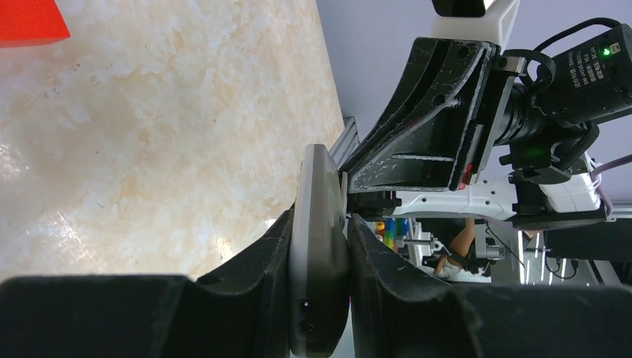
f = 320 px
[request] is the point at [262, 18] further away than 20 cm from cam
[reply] yes
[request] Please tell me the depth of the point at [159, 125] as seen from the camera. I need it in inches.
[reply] 12.0
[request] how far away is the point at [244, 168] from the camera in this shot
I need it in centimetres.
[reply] 42.2
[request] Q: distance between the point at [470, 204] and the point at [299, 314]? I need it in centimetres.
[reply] 48.6
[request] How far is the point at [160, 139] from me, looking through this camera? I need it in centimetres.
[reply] 30.6
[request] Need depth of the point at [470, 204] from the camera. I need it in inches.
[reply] 20.4
